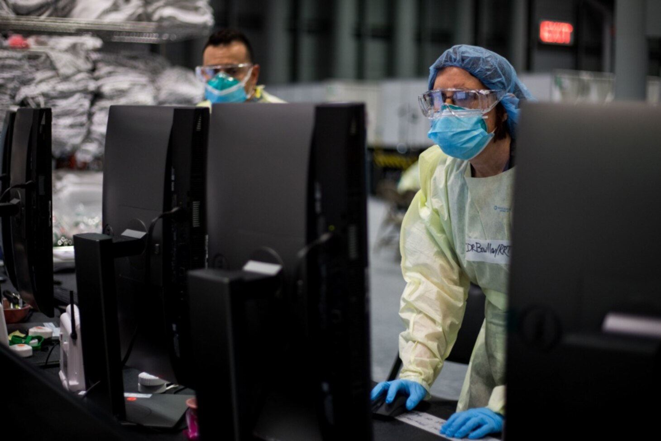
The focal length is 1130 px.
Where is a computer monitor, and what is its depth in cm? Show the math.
Pixel: (159, 259)
Edges: (119, 415), (164, 108)
Span in pixels = √((164 − 119)² + (415 − 108)²) = 310 px
Physical span ≈ 47.7 cm
Depth = focal length × physical span / span in pixels = 1130 × 47.7 / 310 = 173.9 cm
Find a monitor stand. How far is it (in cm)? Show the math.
Pixel: (107, 337)
Edges: (85, 232), (136, 423)
Span in pixels = √((136 − 85)² + (423 − 232)²) = 198 px
Physical span ≈ 30.4 cm
Depth = focal length × physical span / span in pixels = 1130 × 30.4 / 198 = 173.5 cm
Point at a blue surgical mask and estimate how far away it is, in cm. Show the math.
Pixel: (460, 133)
Edges: (431, 127), (490, 140)
Span in pixels = √((490 − 431)² + (140 − 127)²) = 60 px
Physical span ≈ 10.7 cm
Depth = focal length × physical span / span in pixels = 1130 × 10.7 / 60 = 201.5 cm
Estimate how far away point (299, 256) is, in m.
1.49
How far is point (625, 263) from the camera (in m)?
1.29
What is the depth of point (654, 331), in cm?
128.3
